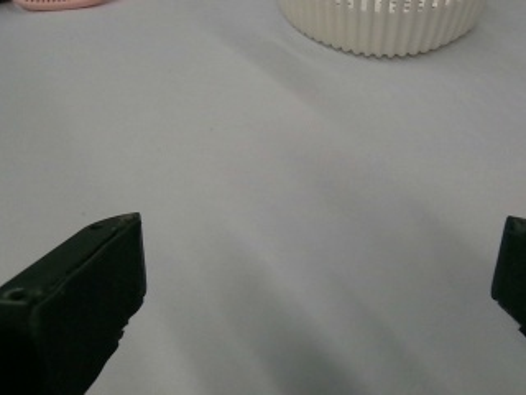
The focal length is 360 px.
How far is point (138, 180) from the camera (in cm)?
19.5
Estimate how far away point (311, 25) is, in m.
0.233
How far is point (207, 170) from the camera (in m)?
0.193
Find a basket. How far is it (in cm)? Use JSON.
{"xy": [382, 25], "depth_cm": 20.7}
